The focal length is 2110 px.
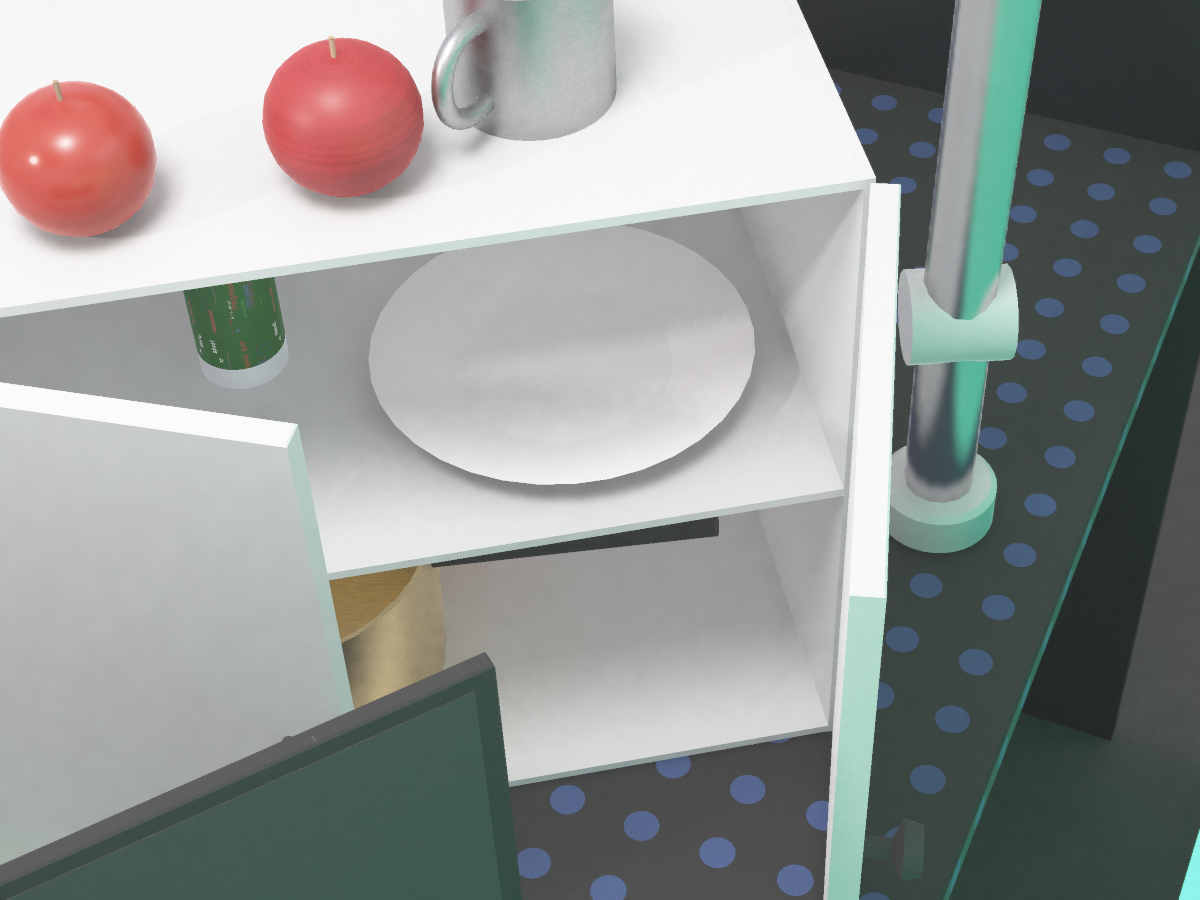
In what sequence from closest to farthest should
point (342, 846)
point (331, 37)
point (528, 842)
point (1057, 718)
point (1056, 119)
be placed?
point (342, 846), point (331, 37), point (528, 842), point (1056, 119), point (1057, 718)

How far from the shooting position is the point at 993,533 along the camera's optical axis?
1.384 meters

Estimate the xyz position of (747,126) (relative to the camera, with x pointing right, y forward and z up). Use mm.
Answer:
(70, 1005, 154)

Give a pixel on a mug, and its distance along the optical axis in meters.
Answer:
(525,66), 0.973 meters

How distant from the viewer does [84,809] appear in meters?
1.114

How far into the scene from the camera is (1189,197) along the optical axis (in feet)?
5.302

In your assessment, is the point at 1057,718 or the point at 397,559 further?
the point at 1057,718

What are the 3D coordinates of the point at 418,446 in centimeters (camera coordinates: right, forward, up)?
(-9.9, 115.7, 0.2)

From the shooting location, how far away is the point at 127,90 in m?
1.044

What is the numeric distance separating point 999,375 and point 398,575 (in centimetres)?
45.0

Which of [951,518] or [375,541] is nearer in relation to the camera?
[375,541]

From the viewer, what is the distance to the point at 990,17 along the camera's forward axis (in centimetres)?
107.8

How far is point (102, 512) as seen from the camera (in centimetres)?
92.7

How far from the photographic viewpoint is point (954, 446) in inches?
52.03

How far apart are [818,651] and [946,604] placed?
12.1 cm

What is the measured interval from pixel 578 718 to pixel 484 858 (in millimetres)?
458

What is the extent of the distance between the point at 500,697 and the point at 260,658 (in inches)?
13.22

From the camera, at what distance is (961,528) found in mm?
1355
